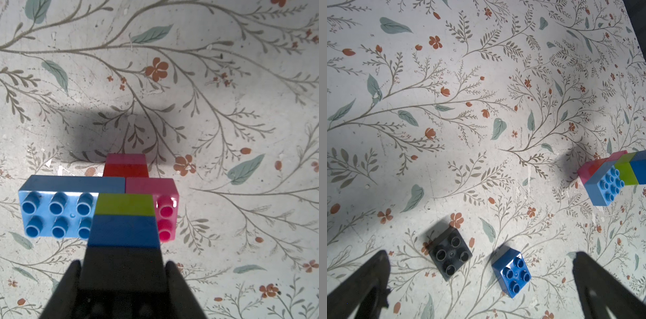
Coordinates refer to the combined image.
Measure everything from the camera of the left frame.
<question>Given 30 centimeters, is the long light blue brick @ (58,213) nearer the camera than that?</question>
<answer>Yes.</answer>
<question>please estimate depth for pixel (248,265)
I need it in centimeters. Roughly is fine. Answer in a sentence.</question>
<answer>Measured from the camera, pixel (248,265) is 24 centimeters away.</answer>
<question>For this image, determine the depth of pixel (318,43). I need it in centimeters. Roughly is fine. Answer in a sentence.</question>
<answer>In camera coordinates, pixel (318,43) has a depth of 17 centimeters.</answer>
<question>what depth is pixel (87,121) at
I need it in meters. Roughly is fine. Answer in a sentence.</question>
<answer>The distance from the camera to pixel (87,121) is 0.17 meters.</answer>
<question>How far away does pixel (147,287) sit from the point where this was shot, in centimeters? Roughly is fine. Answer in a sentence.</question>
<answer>The distance from the camera to pixel (147,287) is 8 centimeters.</answer>
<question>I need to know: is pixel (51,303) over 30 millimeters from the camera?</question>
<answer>Yes.</answer>
